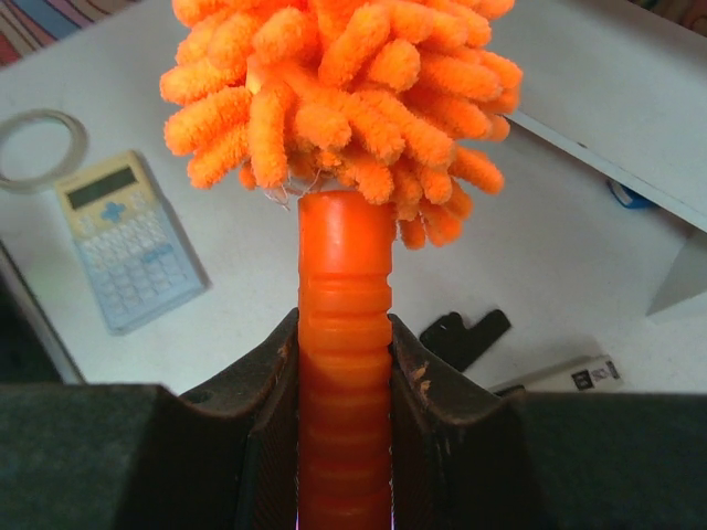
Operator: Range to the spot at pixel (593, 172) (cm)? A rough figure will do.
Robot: 42 cm
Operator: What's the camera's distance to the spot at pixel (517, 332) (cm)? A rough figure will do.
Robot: 36 cm
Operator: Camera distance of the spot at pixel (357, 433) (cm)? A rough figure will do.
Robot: 10 cm
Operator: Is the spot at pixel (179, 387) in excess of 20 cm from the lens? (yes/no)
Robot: Yes
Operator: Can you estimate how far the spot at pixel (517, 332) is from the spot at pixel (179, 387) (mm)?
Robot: 273 mm
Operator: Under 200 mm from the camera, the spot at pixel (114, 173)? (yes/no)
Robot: No
